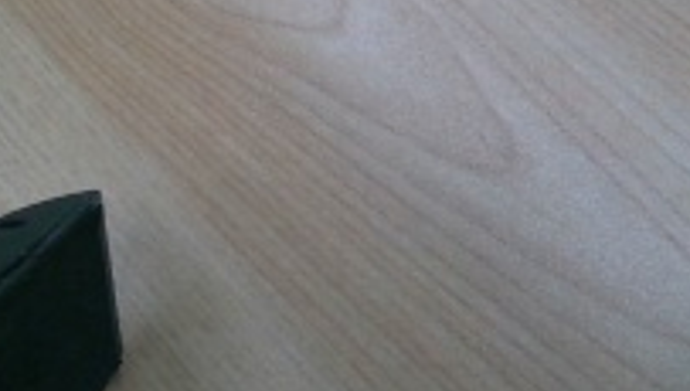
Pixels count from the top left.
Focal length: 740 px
What is the true 3D distance from the surface at (107,358) to the surface at (606,137)? Roughly is fine. Reply in plain English.
8 cm
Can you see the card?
No
Locate the counter and estimate the distance from the camera (centimeters).
(361,22), 12 cm
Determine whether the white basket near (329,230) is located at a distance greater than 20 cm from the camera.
I don't see any white basket in this image.
